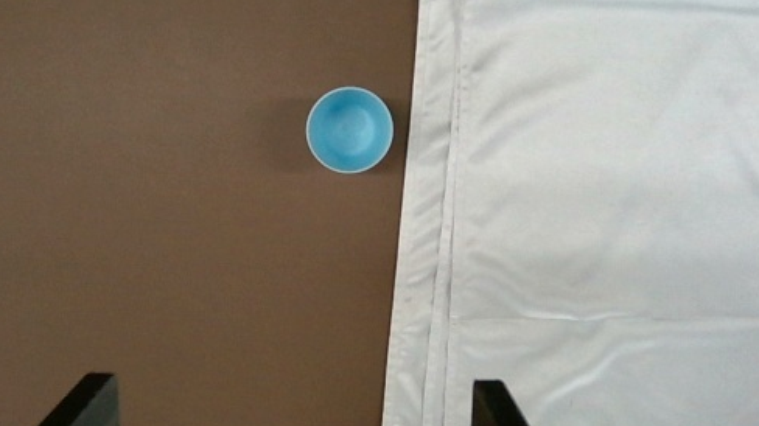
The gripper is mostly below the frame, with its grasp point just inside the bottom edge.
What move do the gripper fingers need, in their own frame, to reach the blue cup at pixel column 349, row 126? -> 2.4 centimetres right / 7.6 centimetres up / 43.8 centimetres forward
